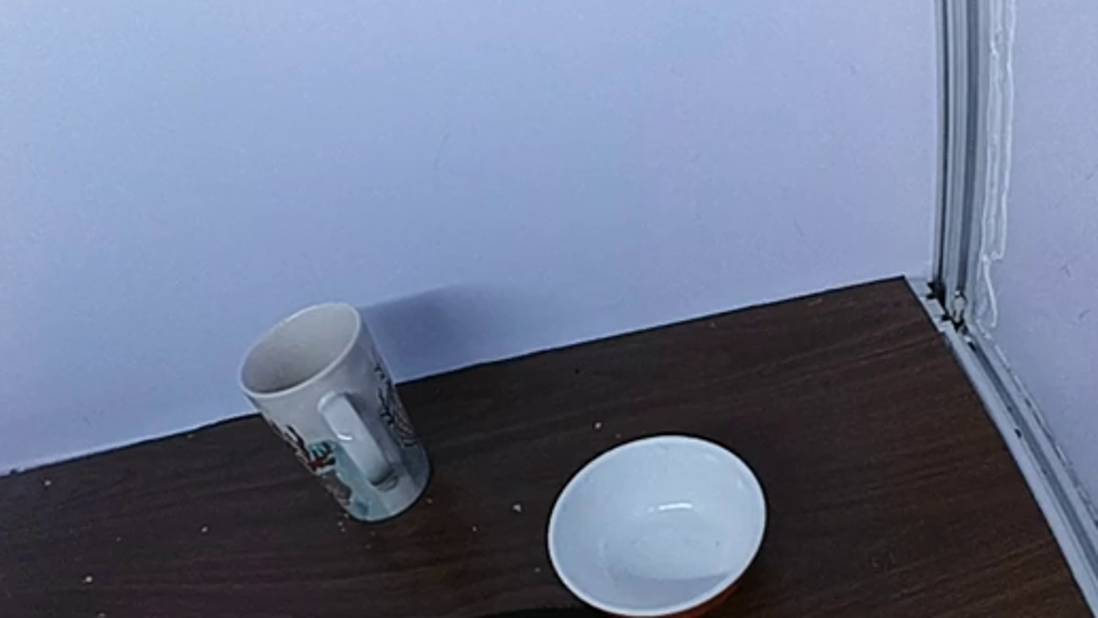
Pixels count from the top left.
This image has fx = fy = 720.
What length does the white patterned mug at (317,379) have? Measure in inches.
6 in or so.
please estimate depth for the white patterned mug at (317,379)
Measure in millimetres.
Around 403 mm.
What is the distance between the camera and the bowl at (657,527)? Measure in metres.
0.41 m.
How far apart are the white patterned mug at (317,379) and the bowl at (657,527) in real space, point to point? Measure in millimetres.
Around 218 mm, point to point.
